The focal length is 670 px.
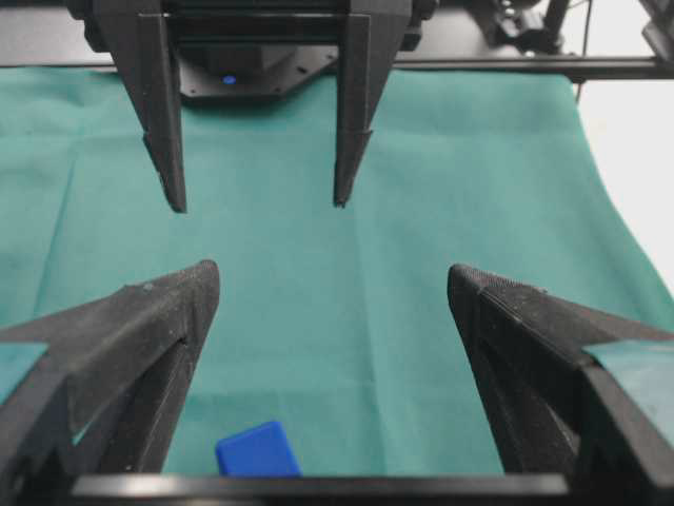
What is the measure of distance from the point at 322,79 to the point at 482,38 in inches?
7.85

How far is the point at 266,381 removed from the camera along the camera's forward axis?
18.15 inches

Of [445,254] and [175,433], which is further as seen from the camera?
[445,254]

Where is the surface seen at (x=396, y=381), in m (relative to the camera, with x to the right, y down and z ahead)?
(0.050, 0.092, 0.466)

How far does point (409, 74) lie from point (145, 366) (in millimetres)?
599

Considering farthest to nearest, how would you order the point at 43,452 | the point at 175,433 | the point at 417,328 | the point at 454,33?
the point at 454,33 → the point at 417,328 → the point at 175,433 → the point at 43,452

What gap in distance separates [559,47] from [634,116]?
4.73 inches

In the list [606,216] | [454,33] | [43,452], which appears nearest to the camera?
[43,452]

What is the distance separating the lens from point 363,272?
20.56 inches

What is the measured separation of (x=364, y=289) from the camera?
51.2 cm

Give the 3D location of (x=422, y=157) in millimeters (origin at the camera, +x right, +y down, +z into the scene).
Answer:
(88, -82, 605)

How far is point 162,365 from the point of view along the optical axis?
13.8cm

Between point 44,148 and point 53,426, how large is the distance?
0.553 metres

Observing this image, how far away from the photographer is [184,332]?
0.138 meters

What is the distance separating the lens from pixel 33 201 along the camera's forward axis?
0.547 meters

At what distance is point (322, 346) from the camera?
48.1 cm

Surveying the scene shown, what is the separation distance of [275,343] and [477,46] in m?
0.424

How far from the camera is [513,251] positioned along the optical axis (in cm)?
54.2

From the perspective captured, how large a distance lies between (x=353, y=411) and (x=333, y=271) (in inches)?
4.59

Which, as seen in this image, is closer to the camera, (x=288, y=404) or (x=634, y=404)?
(x=634, y=404)

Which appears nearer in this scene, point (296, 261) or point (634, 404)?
point (634, 404)

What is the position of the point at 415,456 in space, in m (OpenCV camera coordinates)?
(0.058, 0.134, 0.432)

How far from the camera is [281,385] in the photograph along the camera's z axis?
0.460 meters
